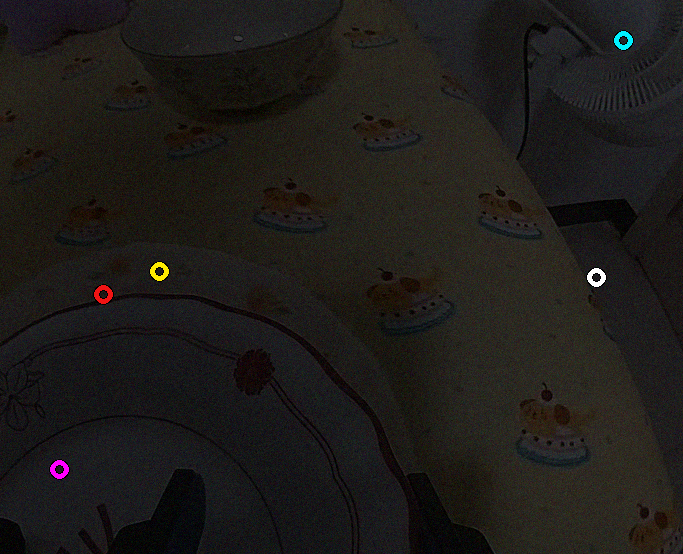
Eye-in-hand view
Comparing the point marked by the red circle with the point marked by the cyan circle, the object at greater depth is the point marked by the cyan circle.
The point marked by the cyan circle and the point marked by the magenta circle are 61.3 centimeters apart.
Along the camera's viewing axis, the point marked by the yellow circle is 17.6 centimeters out.
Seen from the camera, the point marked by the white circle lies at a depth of 112.1 centimeters.
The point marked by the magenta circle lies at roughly 12.1 centimeters from the camera.
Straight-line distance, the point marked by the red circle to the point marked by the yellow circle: 2.4 centimeters.
